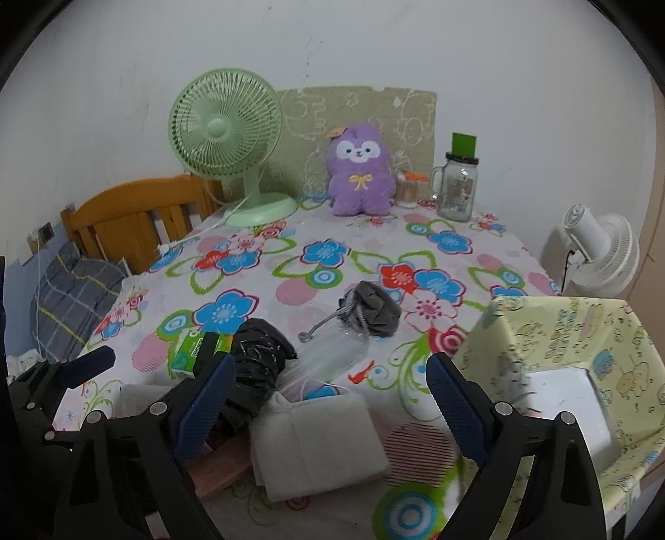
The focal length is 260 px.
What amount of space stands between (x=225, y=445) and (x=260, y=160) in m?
0.439

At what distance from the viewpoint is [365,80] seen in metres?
0.448

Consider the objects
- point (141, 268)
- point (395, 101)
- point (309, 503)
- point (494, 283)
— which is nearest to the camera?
point (309, 503)

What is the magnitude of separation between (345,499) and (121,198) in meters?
0.984

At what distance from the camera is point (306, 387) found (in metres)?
0.210

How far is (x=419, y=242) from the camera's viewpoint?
1.350 ft

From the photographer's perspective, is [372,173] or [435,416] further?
[372,173]

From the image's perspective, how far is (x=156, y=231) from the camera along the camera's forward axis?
725mm

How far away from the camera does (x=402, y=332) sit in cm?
25.8

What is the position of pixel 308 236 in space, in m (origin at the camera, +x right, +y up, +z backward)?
(-0.038, 0.084, -0.443)

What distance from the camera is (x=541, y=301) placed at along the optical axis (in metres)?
0.137

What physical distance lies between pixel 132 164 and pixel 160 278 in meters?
0.574

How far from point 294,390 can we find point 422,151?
0.589m

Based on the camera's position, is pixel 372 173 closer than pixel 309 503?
No

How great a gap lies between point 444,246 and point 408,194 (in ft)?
0.617

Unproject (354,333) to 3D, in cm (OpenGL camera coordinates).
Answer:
(2.4, -4.8, -25.2)

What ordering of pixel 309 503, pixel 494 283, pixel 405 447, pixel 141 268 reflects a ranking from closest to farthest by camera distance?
pixel 309 503 < pixel 405 447 < pixel 494 283 < pixel 141 268

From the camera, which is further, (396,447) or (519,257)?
(519,257)

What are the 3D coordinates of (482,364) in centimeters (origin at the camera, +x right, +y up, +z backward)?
(9.9, -5.2, -14.1)

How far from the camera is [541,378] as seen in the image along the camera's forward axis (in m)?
0.174

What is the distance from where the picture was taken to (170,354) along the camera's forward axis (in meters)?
0.238

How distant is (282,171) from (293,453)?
2.041 feet

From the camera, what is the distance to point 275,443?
0.486 feet

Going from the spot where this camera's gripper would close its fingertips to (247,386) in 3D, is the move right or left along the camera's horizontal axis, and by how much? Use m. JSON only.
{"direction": "left", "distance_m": 0.056}

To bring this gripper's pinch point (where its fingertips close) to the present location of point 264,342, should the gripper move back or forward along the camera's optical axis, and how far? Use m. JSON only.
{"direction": "forward", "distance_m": 0.065}

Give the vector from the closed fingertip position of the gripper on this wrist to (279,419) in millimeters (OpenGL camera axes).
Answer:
(-38, -59, -32)

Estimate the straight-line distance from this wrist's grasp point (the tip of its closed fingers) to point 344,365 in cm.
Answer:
10.3
